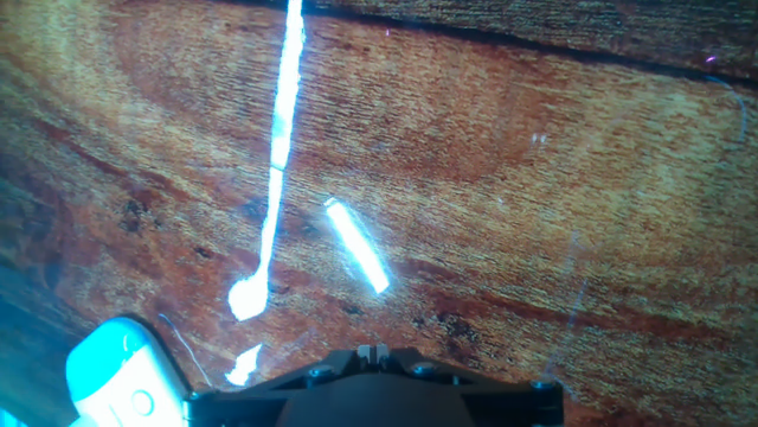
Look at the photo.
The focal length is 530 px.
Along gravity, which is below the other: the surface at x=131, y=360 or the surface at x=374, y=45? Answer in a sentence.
Of the surface at x=131, y=360 and the surface at x=374, y=45, the surface at x=374, y=45 is lower.
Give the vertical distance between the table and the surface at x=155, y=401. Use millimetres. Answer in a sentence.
Relative to the table, the height of the surface at x=155, y=401 is 25 mm.
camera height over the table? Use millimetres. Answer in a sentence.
The camera is 330 mm above the table.
